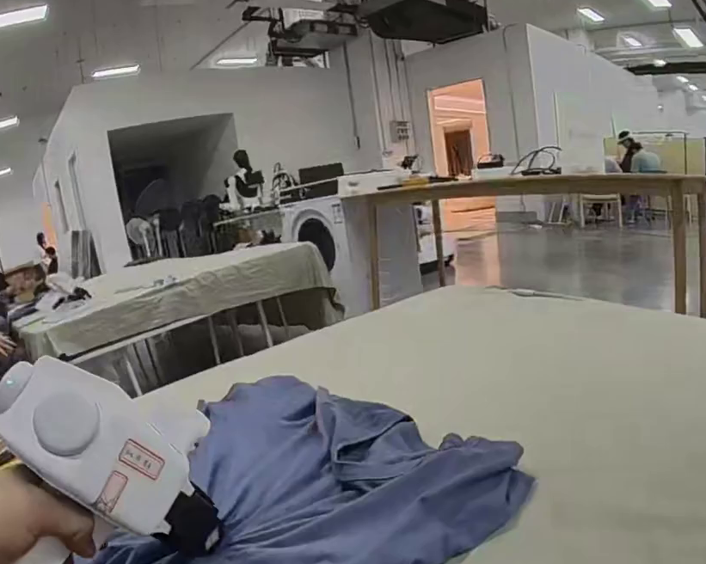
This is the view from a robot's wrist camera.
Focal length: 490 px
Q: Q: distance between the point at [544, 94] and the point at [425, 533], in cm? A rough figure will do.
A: Around 738 cm
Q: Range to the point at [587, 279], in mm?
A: Around 3431 mm
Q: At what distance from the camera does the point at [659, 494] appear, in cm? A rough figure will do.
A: Around 34 cm
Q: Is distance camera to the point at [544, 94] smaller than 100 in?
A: No
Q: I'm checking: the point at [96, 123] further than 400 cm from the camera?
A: Yes
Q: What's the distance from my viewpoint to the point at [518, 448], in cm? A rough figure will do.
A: Around 42 cm
